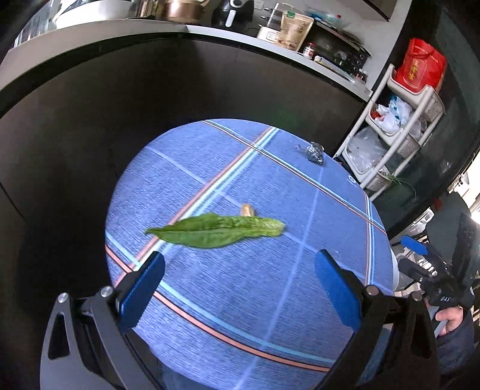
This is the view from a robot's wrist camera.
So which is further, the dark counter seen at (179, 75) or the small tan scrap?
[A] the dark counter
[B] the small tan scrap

[A] the dark counter

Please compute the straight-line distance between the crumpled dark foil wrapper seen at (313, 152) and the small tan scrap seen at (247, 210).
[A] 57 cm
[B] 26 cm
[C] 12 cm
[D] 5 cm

[B] 26 cm

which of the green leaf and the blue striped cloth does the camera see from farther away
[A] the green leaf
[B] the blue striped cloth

[A] the green leaf

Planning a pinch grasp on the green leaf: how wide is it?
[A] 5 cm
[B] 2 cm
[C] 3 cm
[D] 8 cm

[A] 5 cm

